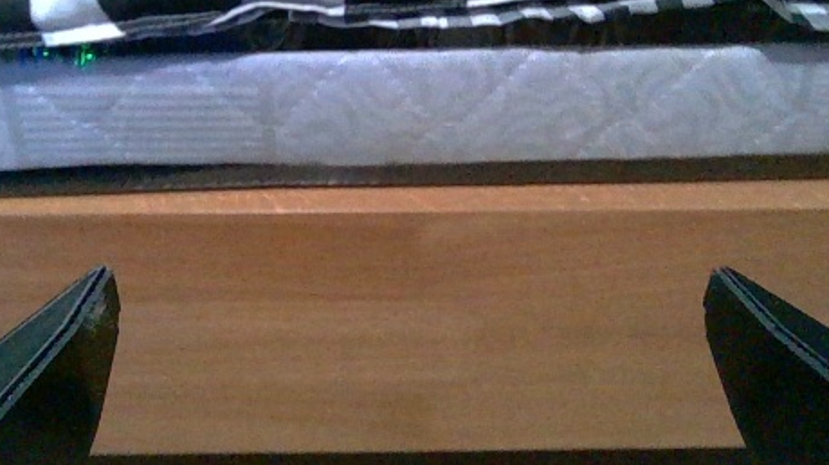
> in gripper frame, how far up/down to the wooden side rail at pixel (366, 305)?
Down 15.3 cm.
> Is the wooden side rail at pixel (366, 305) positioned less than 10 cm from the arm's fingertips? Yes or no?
No.
